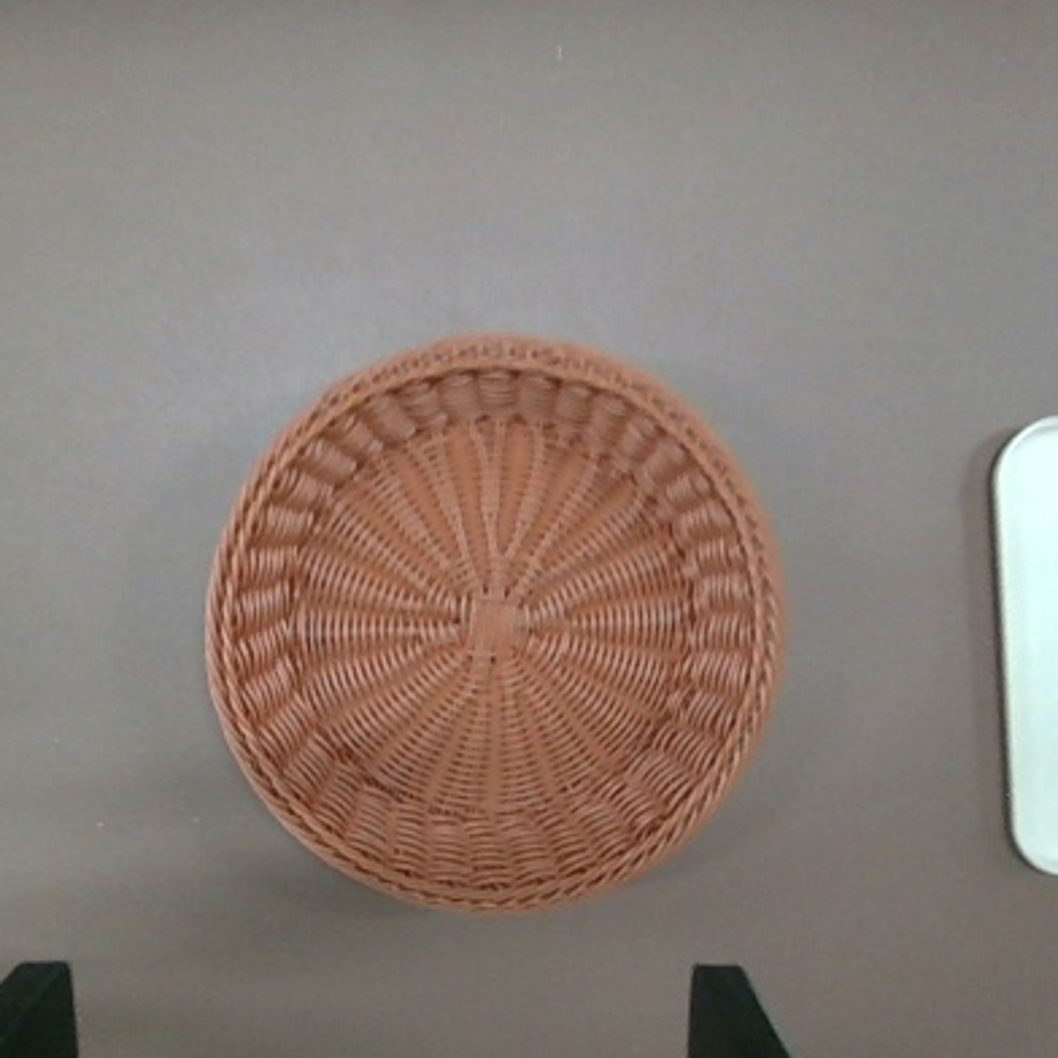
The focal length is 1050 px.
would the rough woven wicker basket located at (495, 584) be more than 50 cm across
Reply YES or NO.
NO
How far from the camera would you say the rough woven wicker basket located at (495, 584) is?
The rough woven wicker basket located at (495, 584) sits 57.1 cm from the camera.
